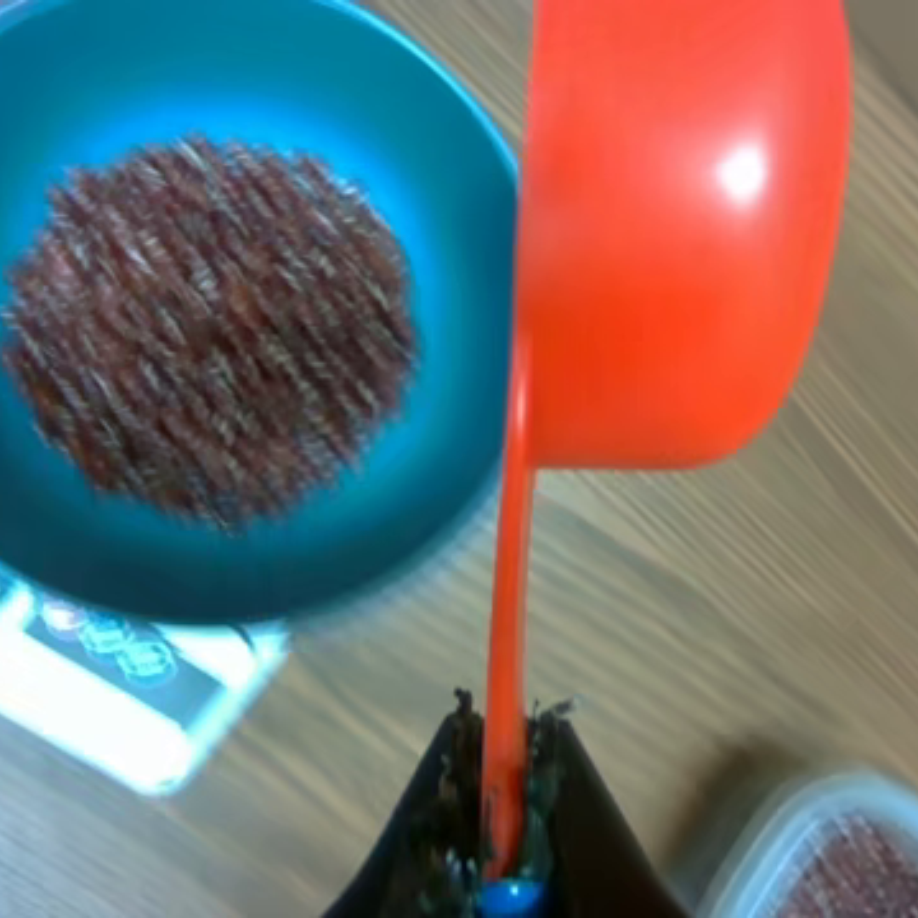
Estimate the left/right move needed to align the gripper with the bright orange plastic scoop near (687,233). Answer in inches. Right by 0.7 in.
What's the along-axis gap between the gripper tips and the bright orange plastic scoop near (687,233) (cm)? 1.9 cm.
